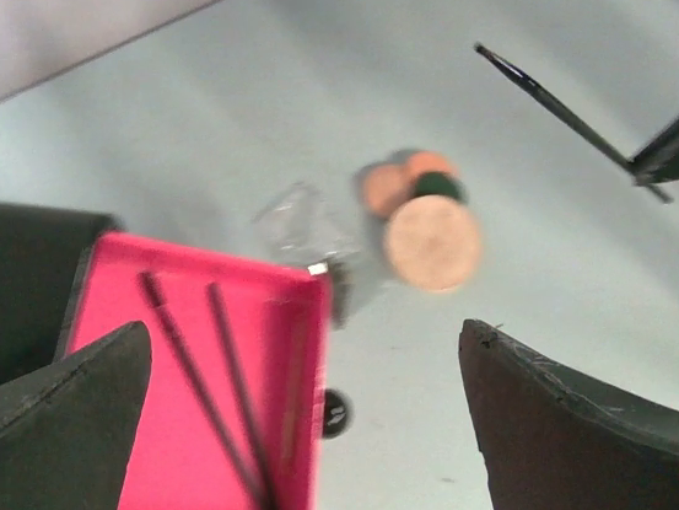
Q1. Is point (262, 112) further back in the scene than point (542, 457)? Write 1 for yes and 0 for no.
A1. 1

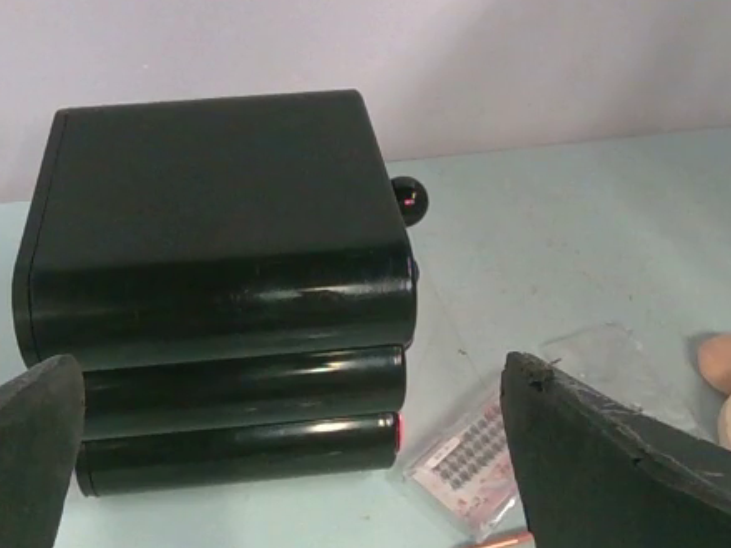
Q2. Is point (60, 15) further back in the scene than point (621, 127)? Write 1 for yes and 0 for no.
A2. 0

